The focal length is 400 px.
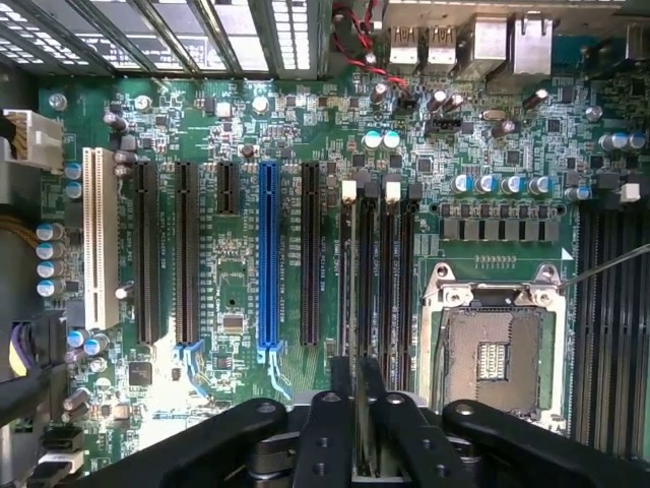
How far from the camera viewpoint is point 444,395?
0.206 metres

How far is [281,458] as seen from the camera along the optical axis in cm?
9.5

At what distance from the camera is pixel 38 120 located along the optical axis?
0.177 meters

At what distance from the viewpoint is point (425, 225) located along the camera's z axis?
0.667 feet

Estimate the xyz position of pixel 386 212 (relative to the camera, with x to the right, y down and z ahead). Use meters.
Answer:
(0.031, -0.018, 0.198)

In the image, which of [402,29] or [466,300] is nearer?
[402,29]

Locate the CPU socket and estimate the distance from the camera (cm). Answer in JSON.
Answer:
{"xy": [492, 352], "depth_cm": 20.6}

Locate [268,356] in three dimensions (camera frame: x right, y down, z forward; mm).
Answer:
(-28, 54, 200)

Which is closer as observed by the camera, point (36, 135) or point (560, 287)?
point (36, 135)

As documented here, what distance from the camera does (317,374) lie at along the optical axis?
0.206m

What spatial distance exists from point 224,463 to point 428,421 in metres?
0.052

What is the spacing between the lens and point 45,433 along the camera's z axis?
7.87 inches

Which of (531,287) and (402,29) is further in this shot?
(531,287)

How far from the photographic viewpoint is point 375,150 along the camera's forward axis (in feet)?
0.660

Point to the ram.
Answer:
(364, 447)

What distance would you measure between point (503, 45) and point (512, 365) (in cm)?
15.5

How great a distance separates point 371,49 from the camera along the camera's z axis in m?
0.190

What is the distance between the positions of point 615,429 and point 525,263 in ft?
0.333

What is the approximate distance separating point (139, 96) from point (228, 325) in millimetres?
123
